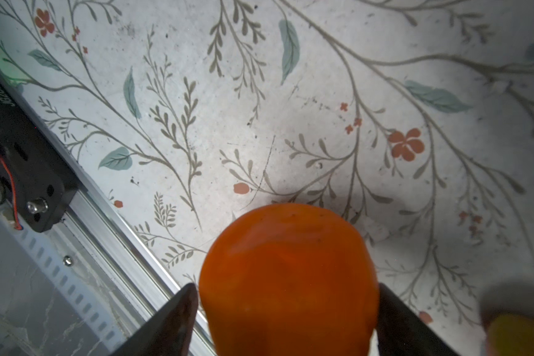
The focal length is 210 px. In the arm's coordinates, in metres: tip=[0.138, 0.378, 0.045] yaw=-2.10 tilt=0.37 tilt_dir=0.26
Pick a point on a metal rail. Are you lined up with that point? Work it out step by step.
Metal rail: at (105, 227)
Going straight down, the gripper lands at: (298, 252)
Gap right in the image ≈ -0.158 m
Gap up in the image ≈ -0.003 m
Image right, in the arm's axes = (cos(yaw), sin(yaw)) = (cos(-2.10), sin(-2.10)) = (-0.505, -0.863)
Image up, in the arm's axes = (-sin(yaw), cos(yaw)) = (0.863, -0.505)
Move = gap right × image right + gap up × image up = -0.158 × (-0.505, -0.863) + (-0.003) × (0.863, -0.505) = (0.077, 0.138) m
New position = tip + move = (0.138, 0.378) + (0.077, 0.138) = (0.215, 0.516) m
Distance to move = √(0.077² + 0.138²) = 0.158 m
Lined up (within 0.02 m)? 0.158 ≥ 0.02, so no
